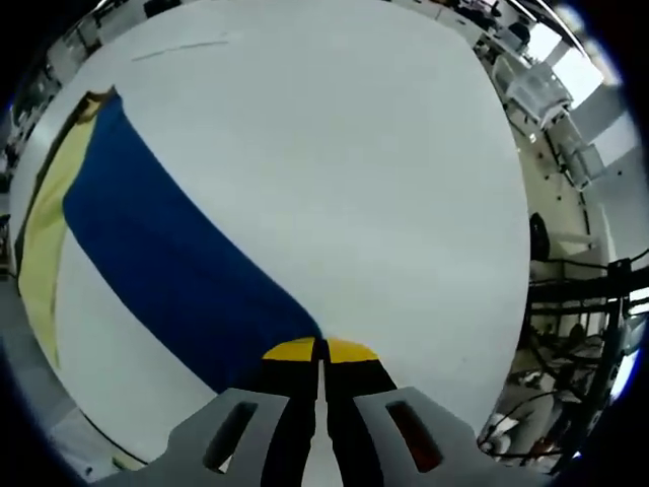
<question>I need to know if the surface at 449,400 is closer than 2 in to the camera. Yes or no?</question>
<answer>no</answer>
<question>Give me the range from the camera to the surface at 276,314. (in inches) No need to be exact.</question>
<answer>approximately 5 in</answer>
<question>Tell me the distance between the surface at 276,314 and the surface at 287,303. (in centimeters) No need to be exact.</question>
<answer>approximately 1 cm</answer>
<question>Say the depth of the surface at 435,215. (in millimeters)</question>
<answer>approximately 147 mm</answer>
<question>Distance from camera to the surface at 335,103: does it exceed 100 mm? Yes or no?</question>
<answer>yes</answer>
